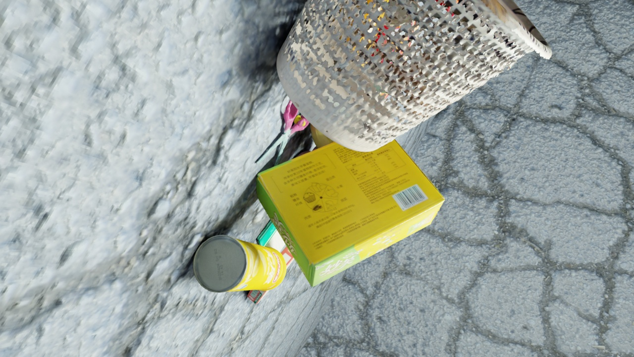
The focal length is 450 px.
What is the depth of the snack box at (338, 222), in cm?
63.1
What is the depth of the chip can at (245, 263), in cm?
64.6
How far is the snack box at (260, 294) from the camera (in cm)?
83.2
